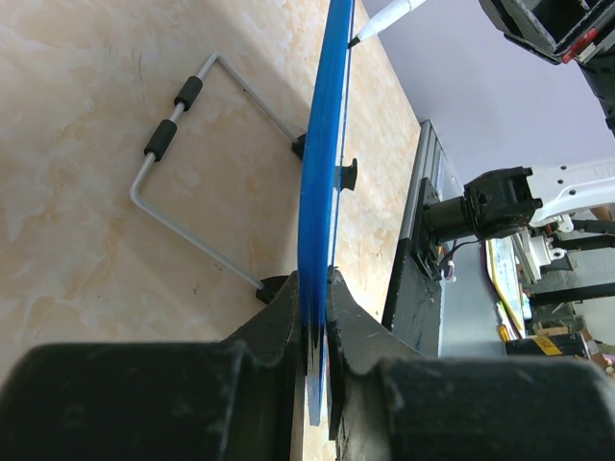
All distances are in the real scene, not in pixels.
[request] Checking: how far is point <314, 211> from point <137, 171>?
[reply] 15.5 centimeters.
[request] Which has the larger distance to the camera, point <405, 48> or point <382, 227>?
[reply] Point <405, 48>.
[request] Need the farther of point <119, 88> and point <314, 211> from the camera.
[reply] Point <119, 88>.
